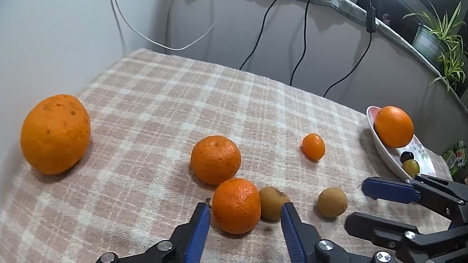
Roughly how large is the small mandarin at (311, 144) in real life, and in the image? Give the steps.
Physical size ≈ 2.9 cm
Edge pixels: (304, 136), (322, 157)
Apparent size = √((322 - 304)² + (157 - 136)²) = 28 px
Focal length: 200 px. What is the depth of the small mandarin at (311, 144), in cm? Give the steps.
Depth = focal length · physical size / apparent size = 200 · 2.9 / 28 = 20.7 cm
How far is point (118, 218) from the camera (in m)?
0.113
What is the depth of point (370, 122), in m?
0.259
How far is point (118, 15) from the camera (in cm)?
19.7
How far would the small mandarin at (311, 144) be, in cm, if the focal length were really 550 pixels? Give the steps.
Depth = focal length · physical size / apparent size = 550 · 2.9 / 28 = 57.0 cm
